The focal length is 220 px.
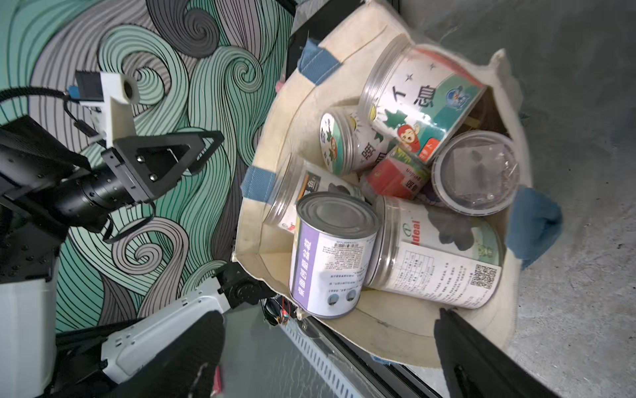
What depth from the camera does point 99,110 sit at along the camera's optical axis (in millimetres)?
257

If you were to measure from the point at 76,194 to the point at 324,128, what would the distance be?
0.313 m

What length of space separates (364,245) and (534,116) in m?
0.291

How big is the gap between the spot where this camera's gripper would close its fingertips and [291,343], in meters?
0.498

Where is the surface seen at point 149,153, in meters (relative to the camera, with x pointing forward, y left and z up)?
(0.249, 0.196, 0.046)

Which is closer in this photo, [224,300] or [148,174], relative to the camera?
[148,174]

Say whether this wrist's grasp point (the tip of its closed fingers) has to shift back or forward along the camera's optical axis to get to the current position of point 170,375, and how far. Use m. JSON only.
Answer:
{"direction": "back", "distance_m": 0.023}

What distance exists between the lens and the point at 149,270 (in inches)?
25.25

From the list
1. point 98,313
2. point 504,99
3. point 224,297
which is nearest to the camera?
point 504,99

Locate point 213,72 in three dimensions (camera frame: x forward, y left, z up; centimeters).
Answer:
(64.9, 32.1, 33.7)

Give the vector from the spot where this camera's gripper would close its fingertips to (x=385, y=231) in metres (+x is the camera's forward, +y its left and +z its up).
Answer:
(0.095, -0.052, 0.023)

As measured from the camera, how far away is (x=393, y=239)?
189mm

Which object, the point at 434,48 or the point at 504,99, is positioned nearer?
the point at 504,99

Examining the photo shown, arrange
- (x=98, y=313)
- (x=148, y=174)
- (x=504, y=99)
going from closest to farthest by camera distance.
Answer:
(x=504, y=99)
(x=148, y=174)
(x=98, y=313)

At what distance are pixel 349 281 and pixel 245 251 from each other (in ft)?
0.493

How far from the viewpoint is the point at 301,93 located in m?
0.275

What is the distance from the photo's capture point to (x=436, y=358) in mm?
173

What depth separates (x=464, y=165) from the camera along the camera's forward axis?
0.661 feet

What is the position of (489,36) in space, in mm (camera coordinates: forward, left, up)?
(335, -249, 226)

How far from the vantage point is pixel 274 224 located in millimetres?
252

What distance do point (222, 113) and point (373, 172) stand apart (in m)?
0.591

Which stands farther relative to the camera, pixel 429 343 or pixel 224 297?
pixel 224 297

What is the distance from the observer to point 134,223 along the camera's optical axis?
591 mm

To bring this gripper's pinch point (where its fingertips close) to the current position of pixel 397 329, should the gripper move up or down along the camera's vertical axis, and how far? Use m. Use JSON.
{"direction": "down", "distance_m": 0.061}

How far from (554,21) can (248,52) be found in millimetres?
704

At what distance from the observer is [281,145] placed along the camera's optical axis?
304 millimetres

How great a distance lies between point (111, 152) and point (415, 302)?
354 mm
